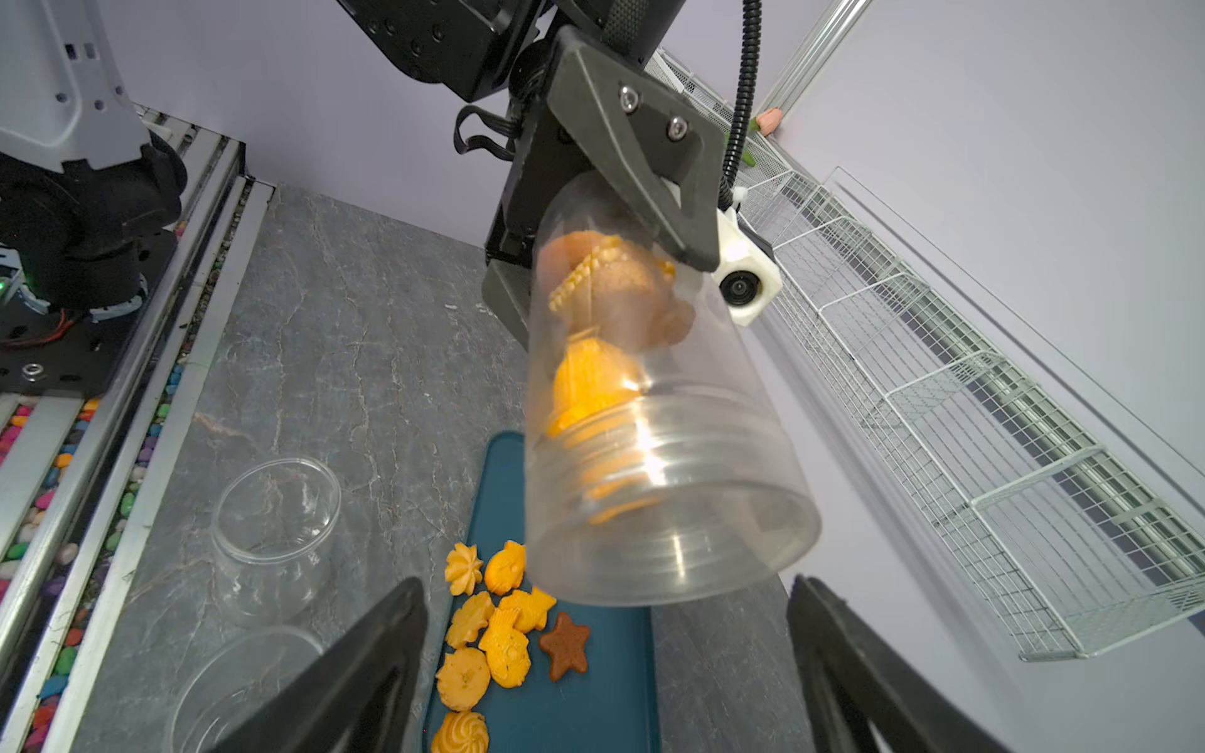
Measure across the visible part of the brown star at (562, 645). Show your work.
Physical size ≈ 4.5 cm
Opposite edges: (543, 651), (589, 637)
Size in pixels = √((589 − 543)² + (651 − 637)²) = 48 px
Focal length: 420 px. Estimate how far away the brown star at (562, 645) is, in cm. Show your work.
Distance from the camera = focal length × physical size ÷ size in pixels = 420 × 4.5 ÷ 48 = 39.4 cm
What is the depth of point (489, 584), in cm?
39.1
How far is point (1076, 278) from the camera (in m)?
0.44
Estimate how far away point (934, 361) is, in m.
0.52
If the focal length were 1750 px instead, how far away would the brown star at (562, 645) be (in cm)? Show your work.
Distance from the camera = focal length × physical size ÷ size in pixels = 1750 × 4.5 ÷ 48 = 164.1 cm
